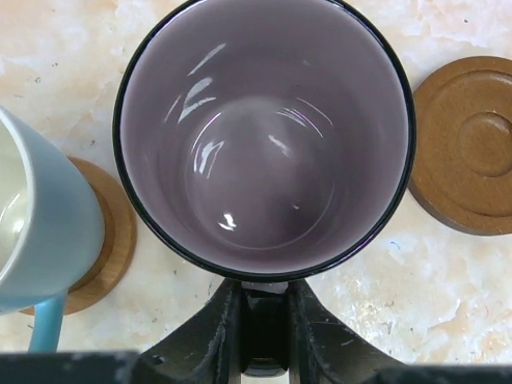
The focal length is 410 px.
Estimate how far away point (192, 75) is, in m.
0.137
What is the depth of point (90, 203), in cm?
18.6
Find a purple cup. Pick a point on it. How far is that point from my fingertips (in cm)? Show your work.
Where the fingertips would meet: pixel (267, 284), depth ≈ 14.9 cm
Purple cup: pixel (265, 128), depth ≈ 16.0 cm
Ahead = object depth - fingertip depth = 16.0 - 14.9 = 1.1 cm
Right of the fingertips ≈ -0.1 cm
Down from the fingertips ≈ -6.0 cm
Straight-line distance = √(ahead² + right² + down²) = √(1.1² + (-0.1)² + (-6.0)²) = 6.1 cm
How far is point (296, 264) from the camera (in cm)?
12.4
